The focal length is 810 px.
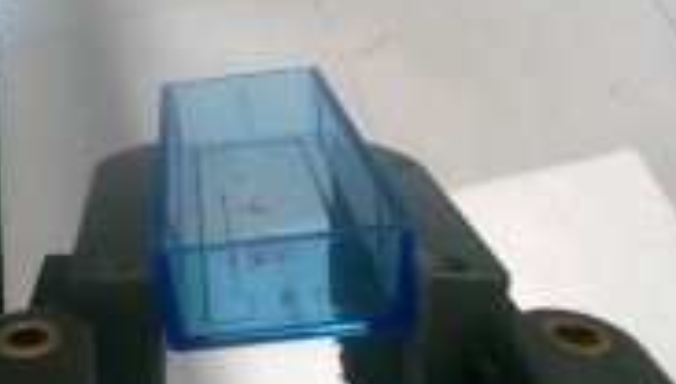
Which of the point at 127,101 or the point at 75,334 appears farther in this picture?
the point at 127,101

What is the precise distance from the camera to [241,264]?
78 mm

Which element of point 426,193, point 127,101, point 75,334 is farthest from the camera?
point 127,101

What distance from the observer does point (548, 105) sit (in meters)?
0.232

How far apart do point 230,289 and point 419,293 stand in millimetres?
18

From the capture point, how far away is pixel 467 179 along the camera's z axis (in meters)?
0.219

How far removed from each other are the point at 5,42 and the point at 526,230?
17.2cm

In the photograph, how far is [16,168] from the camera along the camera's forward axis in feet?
0.735

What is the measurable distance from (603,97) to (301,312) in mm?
174

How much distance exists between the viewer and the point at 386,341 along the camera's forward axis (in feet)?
0.281

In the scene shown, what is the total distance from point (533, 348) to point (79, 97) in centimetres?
19.5

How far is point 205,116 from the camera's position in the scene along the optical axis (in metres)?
0.121

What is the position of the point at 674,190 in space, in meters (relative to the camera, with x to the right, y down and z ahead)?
(0.080, -0.001, 0.216)

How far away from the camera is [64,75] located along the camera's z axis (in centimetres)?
24.4

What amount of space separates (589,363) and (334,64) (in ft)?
0.587

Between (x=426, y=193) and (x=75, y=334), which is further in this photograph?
(x=426, y=193)

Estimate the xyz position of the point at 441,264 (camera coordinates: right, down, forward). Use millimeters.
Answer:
(9, 7, 79)

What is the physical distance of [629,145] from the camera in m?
0.224

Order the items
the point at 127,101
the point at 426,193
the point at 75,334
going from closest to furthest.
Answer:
the point at 75,334 → the point at 426,193 → the point at 127,101

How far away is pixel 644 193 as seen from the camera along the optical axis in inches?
8.50

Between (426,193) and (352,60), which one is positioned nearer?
(426,193)

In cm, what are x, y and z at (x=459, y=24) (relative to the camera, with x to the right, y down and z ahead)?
(3.5, -5.1, 25.1)

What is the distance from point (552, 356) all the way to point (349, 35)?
0.187 meters
